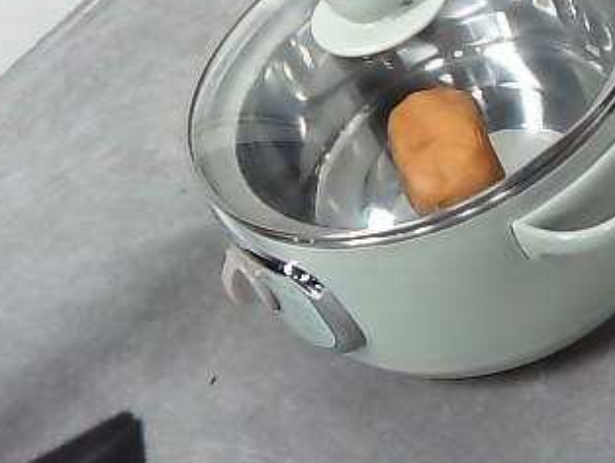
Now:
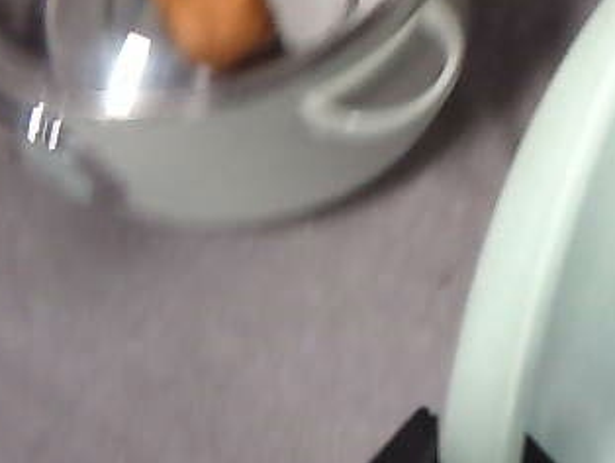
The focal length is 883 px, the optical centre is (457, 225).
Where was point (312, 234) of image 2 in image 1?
[545, 389]
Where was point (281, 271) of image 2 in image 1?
[513, 428]
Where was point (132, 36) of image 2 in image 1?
[379, 212]
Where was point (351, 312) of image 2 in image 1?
out of view
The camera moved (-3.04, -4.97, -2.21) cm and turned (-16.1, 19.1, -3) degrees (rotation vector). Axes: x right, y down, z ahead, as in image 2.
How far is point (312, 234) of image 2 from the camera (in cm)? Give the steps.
In image 1: (545, 389)
Lens distortion: small
Corrected for the turn = (545, 389) rotated by (16.1, -19.1, 3) degrees = (243, 134)
Shift in y = 134 − 234 = -100 px
Pixels from centre = 134 − 225 = -91 px
Depth = (focal length × move down − pixels from centre × move ahead) / shift = (883 × (-4.97) − (-91) × (-2.21)) / (-100) = (-4388.51 − 201.11) / (-100) = -4589.62 / (-100) = 45.9 cm
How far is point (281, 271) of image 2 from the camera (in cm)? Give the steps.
In image 1: (513, 428)
Lens distortion: small
Corrected for the turn = (513, 428) rotated by (16.1, -19.1, 3) degrees = (209, 172)
Shift in y = 172 − 271 = -99 px
Pixels from centre = 172 − 225 = -53 px
Depth = (focal length × move down − pixels from centre × move ahead) / shift = (883 × (-4.97) − (-53) × (-2.21)) / (-99) = (-4388.51 − 117.13) / (-99) = -4505.64 / (-99) = 45.5 cm
